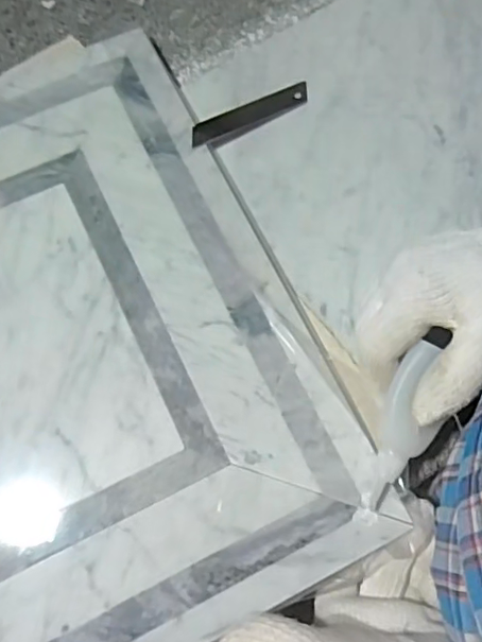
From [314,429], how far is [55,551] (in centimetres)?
16.4

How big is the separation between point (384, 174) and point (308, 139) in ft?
0.204

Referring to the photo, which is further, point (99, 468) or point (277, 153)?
point (277, 153)

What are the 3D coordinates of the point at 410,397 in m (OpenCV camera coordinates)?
(0.092, 0.041, 0.326)

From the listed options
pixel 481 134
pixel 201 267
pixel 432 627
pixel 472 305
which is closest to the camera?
pixel 472 305

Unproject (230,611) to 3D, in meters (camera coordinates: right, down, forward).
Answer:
(-0.005, 0.161, 0.339)

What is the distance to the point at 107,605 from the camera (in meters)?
0.342

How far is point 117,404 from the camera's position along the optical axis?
37.7cm

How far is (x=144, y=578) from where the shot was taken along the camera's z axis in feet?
1.134

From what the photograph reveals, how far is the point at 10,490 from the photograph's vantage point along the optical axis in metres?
0.360

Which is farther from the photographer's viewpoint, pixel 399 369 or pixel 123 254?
pixel 123 254

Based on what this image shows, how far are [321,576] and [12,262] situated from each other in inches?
10.79

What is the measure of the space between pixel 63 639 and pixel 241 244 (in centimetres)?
25.5

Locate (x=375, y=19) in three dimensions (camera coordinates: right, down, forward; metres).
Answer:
(0.108, -0.242, 0.480)

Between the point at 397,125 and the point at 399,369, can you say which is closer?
the point at 399,369

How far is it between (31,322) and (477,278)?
269mm

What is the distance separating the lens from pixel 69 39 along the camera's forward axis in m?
0.475

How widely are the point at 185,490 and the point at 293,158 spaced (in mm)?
243

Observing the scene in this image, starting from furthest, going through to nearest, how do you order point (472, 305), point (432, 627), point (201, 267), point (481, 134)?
point (481, 134) → point (201, 267) → point (432, 627) → point (472, 305)

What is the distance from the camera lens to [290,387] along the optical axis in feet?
1.239

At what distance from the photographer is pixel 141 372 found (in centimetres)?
38.1

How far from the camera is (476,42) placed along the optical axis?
0.467m

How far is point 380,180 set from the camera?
0.432 metres
